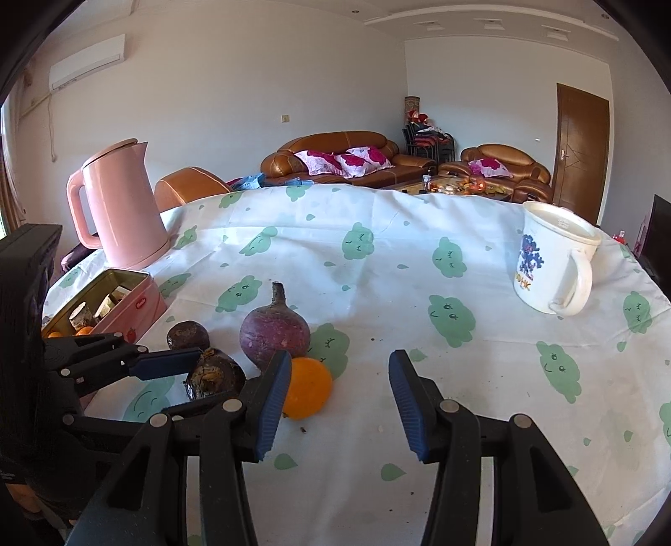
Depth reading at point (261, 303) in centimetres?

25.4

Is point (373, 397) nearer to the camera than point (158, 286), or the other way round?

point (373, 397)

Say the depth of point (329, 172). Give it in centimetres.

224.0

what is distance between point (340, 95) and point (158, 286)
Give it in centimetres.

352.4

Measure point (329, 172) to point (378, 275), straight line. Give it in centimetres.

224.0

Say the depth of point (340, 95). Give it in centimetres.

270.2

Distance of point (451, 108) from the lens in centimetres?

309.1

